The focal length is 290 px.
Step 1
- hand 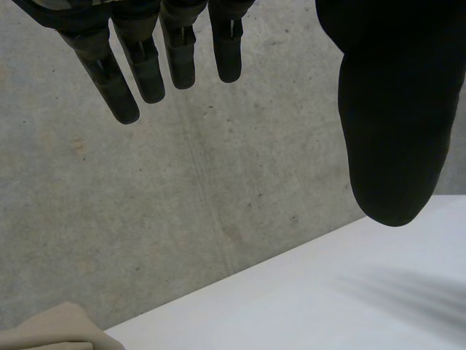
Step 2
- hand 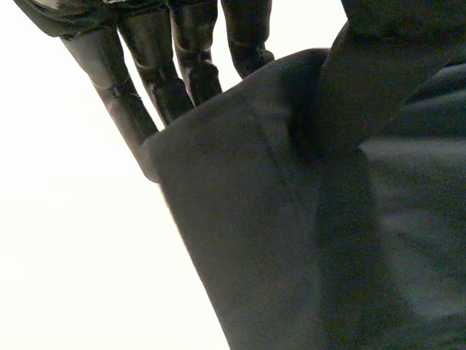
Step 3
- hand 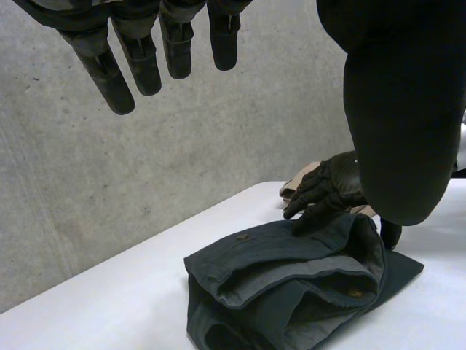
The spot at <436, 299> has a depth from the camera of 30.9 cm.
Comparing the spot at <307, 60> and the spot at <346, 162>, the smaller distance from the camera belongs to the spot at <346, 162>.
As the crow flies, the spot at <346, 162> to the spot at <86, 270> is 60.0 cm.
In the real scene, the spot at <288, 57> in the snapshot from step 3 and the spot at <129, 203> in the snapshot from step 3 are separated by 85.4 cm, point to point.
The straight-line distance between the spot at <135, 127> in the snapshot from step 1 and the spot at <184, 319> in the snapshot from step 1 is 43.7 cm.
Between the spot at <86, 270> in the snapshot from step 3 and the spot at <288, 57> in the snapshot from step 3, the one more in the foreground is the spot at <86, 270> in the snapshot from step 3.
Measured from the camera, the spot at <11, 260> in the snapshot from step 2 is 54.6 cm away.
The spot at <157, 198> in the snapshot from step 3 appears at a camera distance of 77.2 cm.
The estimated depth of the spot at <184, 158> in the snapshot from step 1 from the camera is 70.9 cm.
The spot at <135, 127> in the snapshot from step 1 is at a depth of 67.8 cm.
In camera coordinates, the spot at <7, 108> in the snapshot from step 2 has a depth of 55.7 cm.
